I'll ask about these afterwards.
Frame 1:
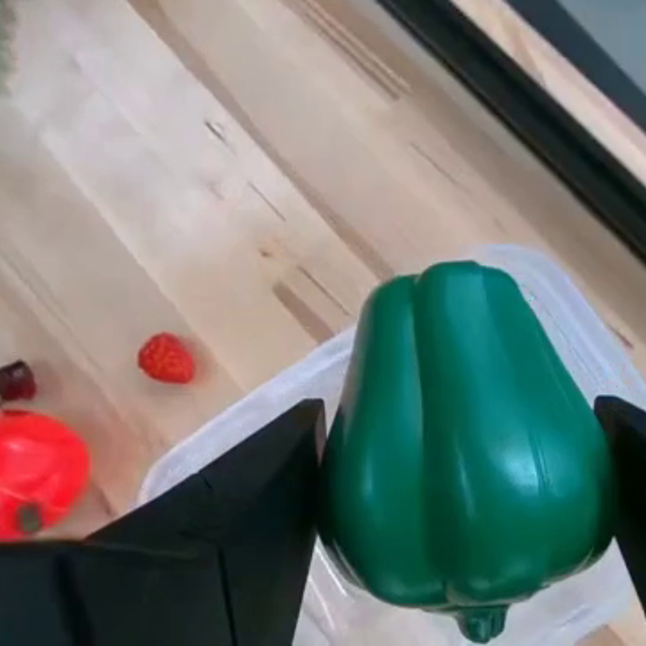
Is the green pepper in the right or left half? right
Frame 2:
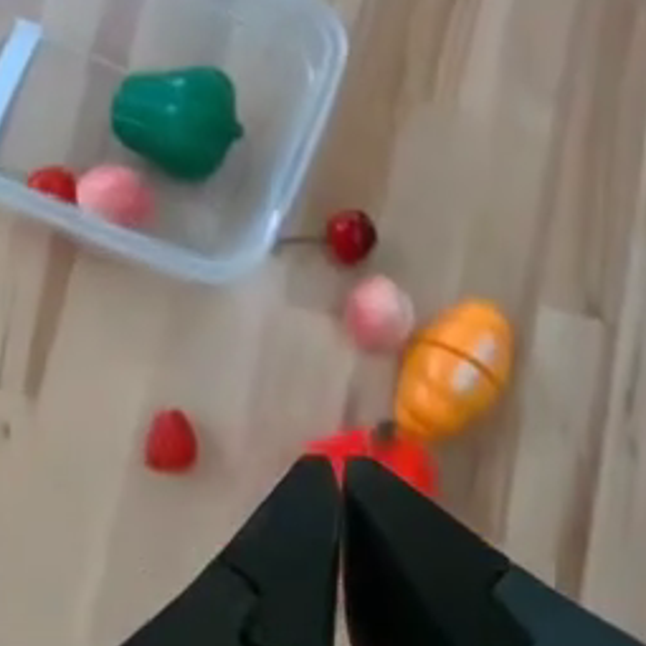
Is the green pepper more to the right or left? left
